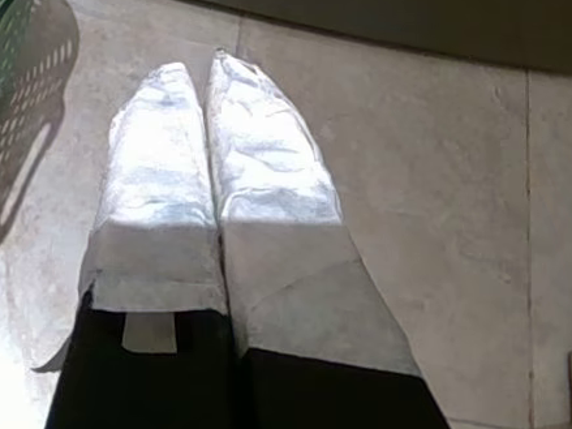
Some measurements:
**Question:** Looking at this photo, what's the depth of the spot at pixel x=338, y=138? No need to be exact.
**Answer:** Approx. 37 inches.

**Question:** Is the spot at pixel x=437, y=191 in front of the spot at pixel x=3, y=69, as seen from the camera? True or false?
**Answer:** False.

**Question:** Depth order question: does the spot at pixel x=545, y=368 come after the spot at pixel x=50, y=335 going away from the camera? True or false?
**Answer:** True.

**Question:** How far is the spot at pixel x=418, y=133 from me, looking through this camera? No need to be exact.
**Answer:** Approx. 38 inches.

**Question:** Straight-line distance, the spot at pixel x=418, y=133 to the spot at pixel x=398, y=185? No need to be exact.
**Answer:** Approx. 3 inches.

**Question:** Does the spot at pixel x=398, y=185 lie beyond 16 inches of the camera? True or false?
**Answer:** True.

